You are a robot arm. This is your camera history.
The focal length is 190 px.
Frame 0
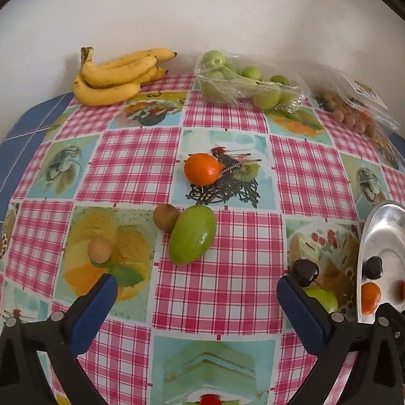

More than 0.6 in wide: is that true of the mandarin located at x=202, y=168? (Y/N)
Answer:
Y
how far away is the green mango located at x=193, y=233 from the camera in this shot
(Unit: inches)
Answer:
6.1 in
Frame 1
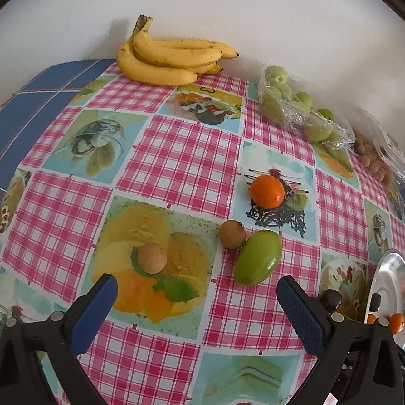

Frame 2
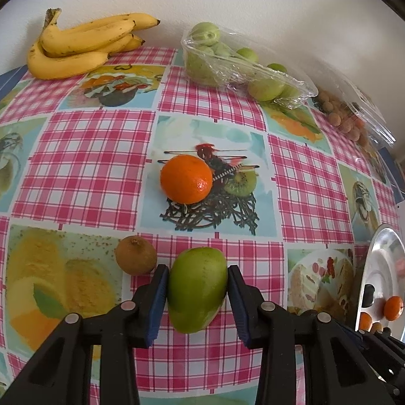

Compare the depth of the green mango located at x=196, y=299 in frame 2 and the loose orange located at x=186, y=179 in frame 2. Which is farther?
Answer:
The loose orange
